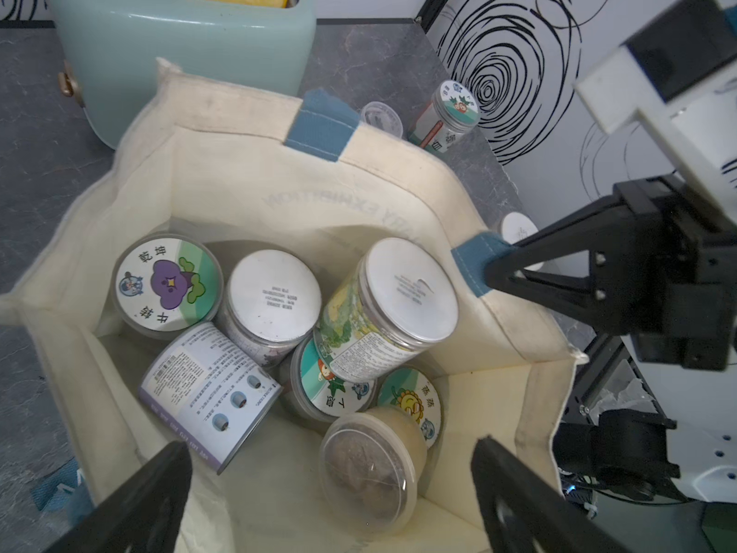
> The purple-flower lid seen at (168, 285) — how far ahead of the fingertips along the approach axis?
5.3 in
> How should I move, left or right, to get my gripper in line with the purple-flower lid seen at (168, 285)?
left
